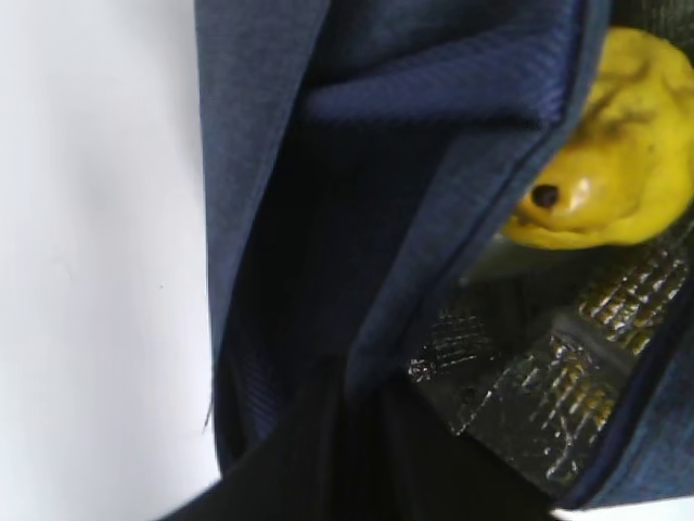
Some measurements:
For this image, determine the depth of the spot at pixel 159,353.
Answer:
Close to 29.8 cm.
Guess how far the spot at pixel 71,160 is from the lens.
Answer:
I'd estimate 28.7 cm.
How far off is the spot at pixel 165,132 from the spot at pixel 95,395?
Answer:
roughly 15.1 cm
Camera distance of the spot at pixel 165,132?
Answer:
Roughly 28.5 cm from the viewpoint.
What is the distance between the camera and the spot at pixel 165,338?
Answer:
29.7 cm.
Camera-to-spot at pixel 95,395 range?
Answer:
Its depth is about 30.0 cm.
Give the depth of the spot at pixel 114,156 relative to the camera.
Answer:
Somewhere near 28.7 cm.
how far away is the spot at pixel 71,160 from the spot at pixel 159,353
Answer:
It comes to 11.4 cm.
